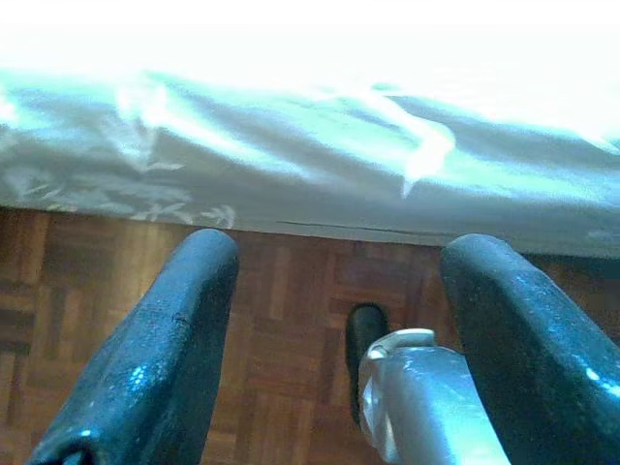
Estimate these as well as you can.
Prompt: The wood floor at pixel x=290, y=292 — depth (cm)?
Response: Depth: 66.3 cm.

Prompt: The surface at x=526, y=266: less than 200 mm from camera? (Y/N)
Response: Y.

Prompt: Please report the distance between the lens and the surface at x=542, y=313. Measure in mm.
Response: That's 66 mm.

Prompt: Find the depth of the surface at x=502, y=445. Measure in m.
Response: The depth is 0.076 m.

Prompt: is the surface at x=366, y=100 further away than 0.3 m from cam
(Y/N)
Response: N.

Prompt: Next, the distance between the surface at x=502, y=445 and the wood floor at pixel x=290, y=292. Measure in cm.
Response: Somewhere around 59.4 cm.

